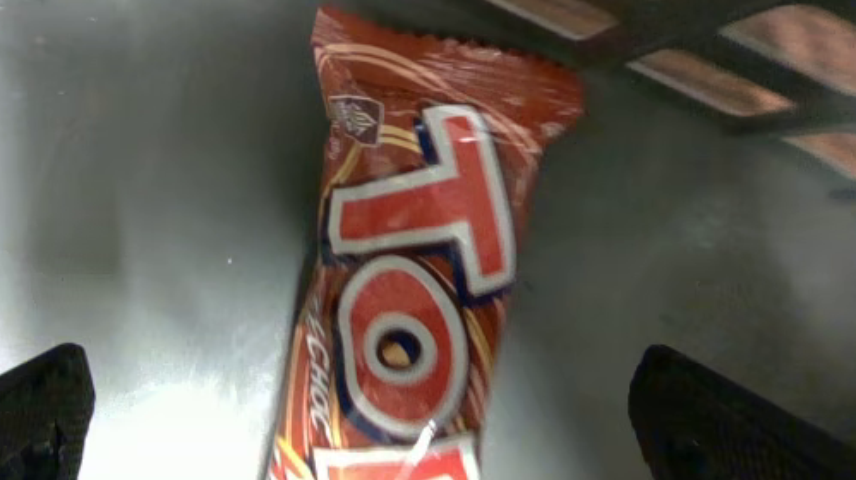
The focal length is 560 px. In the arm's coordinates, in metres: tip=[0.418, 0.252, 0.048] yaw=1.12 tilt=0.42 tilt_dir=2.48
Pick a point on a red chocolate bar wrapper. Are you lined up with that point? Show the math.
Red chocolate bar wrapper: pixel (412, 256)
Going straight down, the gripper lands at: (352, 364)
Offset right in the picture ≈ 0.011 m
Offset up in the picture ≈ 0.019 m
Picture right, in the arm's axes = (cos(yaw), sin(yaw)) = (cos(1.12), sin(1.12)) = (0.436, 0.900)
Picture up, in the arm's axes = (-sin(yaw), cos(yaw)) = (-0.900, 0.436)
Move = offset right × picture right + offset up × picture up = 0.011 × (0.436, 0.900) + 0.019 × (-0.900, 0.436) = (-0.012, 0.018) m
New position = tip + move = (0.418, 0.252) + (-0.012, 0.018) = (0.406, 0.270) m
Distance to move = √((-0.012)² + 0.018²) = 0.022 m
Lined up (within 0.02 m)? 0.022 ≥ 0.02, so no
